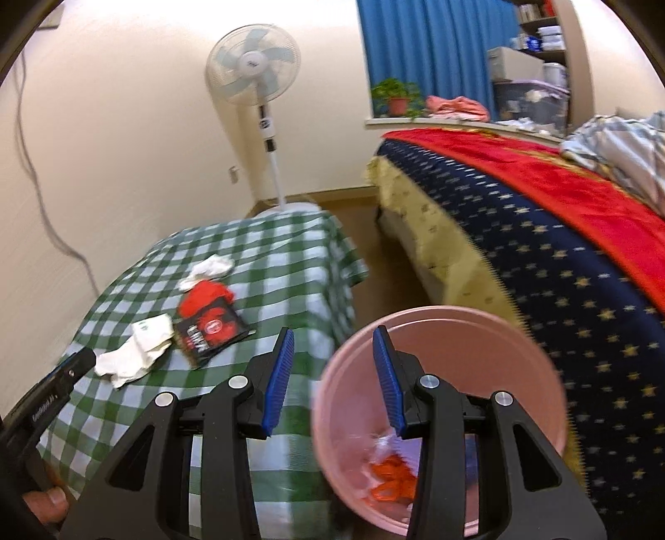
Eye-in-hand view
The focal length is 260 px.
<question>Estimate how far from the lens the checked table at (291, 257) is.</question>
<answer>15.7 in.</answer>
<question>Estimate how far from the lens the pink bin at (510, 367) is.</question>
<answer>9.2 in.</answer>
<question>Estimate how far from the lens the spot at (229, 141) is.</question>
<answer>45.2 in.</answer>
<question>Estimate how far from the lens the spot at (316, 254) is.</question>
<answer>15.5 in.</answer>
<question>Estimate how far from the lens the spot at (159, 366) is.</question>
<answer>9.7 in.</answer>
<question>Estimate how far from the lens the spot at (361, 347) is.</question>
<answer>10.6 in.</answer>
